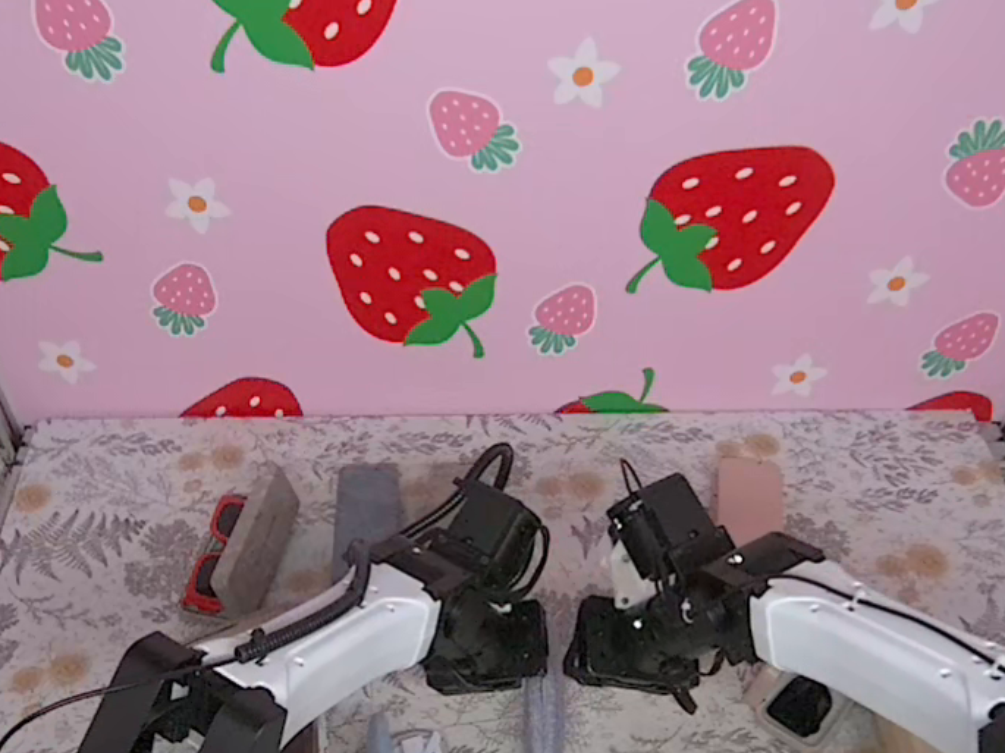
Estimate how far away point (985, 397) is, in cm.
124.6
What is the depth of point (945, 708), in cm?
54.6
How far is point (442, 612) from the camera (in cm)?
70.6
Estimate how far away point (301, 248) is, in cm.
109.5
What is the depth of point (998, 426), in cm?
127.6
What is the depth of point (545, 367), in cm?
121.1
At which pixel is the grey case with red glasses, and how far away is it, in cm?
(250, 542), 104.4 cm
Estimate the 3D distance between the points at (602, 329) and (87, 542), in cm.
60.0
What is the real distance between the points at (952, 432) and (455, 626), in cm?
80.3
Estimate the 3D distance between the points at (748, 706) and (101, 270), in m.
0.781
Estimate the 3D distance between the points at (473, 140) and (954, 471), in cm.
65.6
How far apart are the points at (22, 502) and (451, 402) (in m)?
0.489
